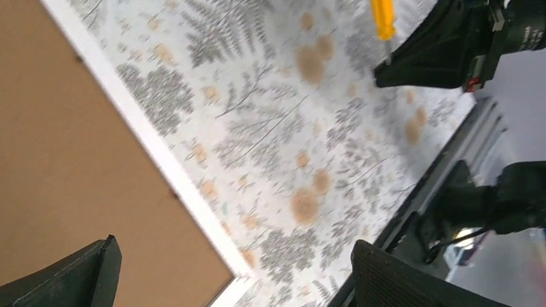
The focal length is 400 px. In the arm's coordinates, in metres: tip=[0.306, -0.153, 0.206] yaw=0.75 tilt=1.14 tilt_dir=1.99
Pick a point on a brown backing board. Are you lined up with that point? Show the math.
Brown backing board: at (3, 169)
Spot straight below the gripper: (100, 250)
Error right in the image: about -0.068 m
Error up in the image: about 0.052 m
Image right, in the arm's axes = (cos(yaw), sin(yaw)) = (cos(0.75), sin(0.75)) = (0.732, 0.682)
Image up, in the arm's axes = (-sin(yaw), cos(yaw)) = (-0.682, 0.732)
Move = error right * image right + error up * image up = -0.068 * (0.732, 0.682) + 0.052 * (-0.682, 0.732) = (-0.085, -0.008) m
Goal = tip + move = (0.306, -0.153) + (-0.085, -0.008) = (0.221, -0.161) m
Length of the move = sqrt((-0.085)^2 + (-0.008)^2) = 0.085 m
Lined up (within 0.02 m)? 0.085 >= 0.02, so no
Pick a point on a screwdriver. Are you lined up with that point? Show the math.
Screwdriver: at (379, 2)
Spot straight below the gripper: (100, 250)
Error right in the image: about 0.180 m
Error up in the image: about 0.203 m
Image right, in the arm's axes = (cos(yaw), sin(yaw)) = (cos(0.75), sin(0.75)) = (0.732, 0.682)
Image up, in the arm's axes = (-sin(yaw), cos(yaw)) = (-0.682, 0.732)
Move = error right * image right + error up * image up = 0.180 * (0.732, 0.682) + 0.203 * (-0.682, 0.732) = (-0.007, 0.271) m
Goal = tip + move = (0.306, -0.153) + (-0.007, 0.271) = (0.299, 0.118) m
Length of the move = sqrt((-0.007)^2 + 0.271^2) = 0.271 m
Lined up (within 0.02 m)? 0.271 >= 0.02, so no
